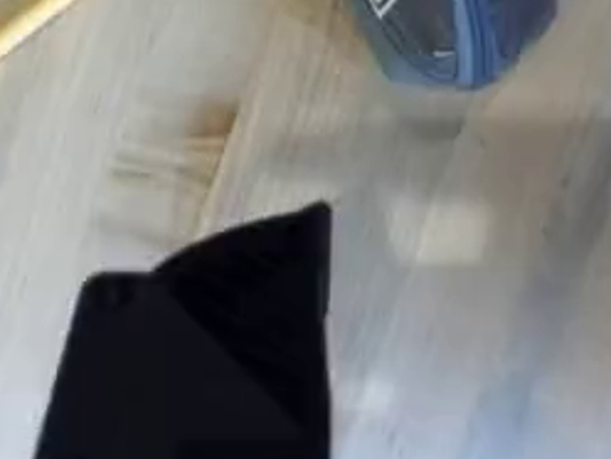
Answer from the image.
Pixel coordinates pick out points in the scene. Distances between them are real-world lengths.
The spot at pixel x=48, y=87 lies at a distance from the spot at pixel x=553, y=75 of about 22.0 centimeters.
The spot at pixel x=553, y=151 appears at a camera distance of 36.7 centimeters.
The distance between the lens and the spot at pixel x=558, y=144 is 36.7 centimeters.
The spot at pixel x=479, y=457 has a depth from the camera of 37.4 centimeters.
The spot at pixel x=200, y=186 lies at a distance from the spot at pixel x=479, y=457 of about 16.4 centimeters.
